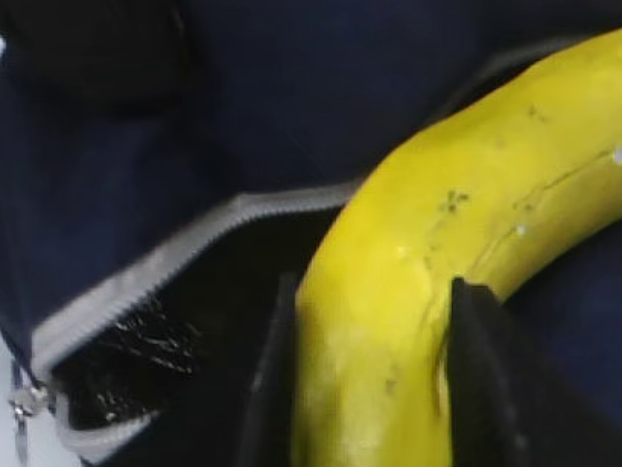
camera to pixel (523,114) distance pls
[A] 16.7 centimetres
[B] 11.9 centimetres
[B] 11.9 centimetres
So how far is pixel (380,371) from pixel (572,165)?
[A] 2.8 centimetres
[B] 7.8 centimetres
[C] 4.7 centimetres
[C] 4.7 centimetres
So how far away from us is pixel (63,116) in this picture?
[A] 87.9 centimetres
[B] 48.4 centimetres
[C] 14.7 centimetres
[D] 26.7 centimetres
[C] 14.7 centimetres
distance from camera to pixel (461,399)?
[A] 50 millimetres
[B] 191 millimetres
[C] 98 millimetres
[C] 98 millimetres
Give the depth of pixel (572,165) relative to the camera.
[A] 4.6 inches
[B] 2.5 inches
[A] 4.6 inches
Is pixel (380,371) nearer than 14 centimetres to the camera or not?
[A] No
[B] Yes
[B] Yes
